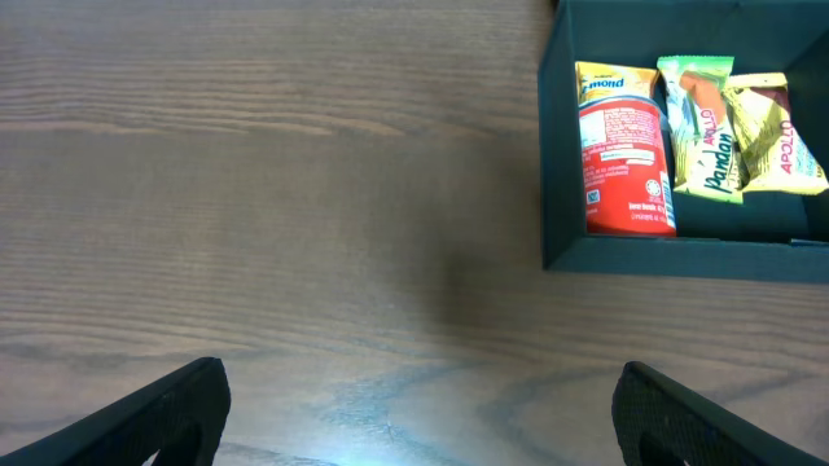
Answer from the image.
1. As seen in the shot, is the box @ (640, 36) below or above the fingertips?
above
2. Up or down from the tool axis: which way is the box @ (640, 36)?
up
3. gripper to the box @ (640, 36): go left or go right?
right
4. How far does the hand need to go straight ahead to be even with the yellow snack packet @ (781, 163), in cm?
21.1 centimetres
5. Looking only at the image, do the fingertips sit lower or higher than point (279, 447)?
higher
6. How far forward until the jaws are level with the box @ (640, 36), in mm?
285 millimetres
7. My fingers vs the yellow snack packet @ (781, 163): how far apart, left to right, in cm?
25.3 centimetres to the right
